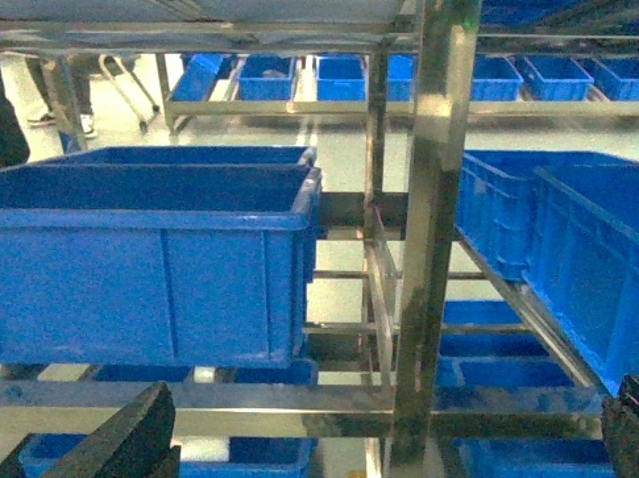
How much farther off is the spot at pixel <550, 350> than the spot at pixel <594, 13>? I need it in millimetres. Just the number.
118
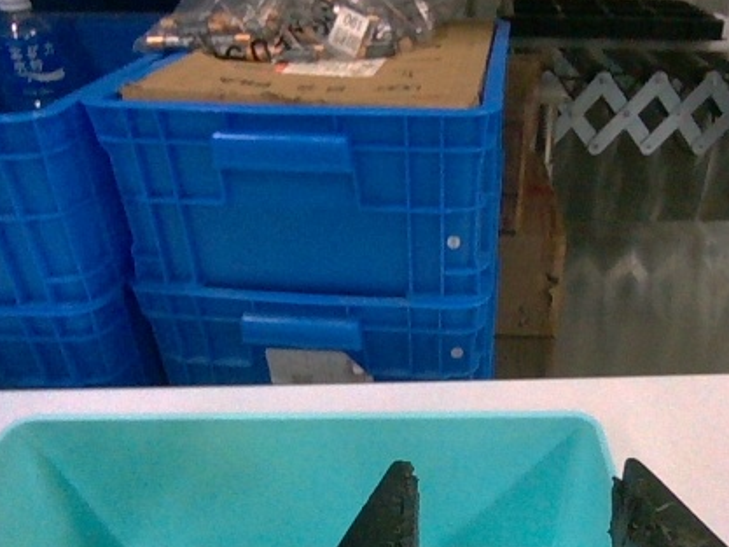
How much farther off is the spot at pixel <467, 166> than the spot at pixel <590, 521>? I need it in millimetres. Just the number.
194
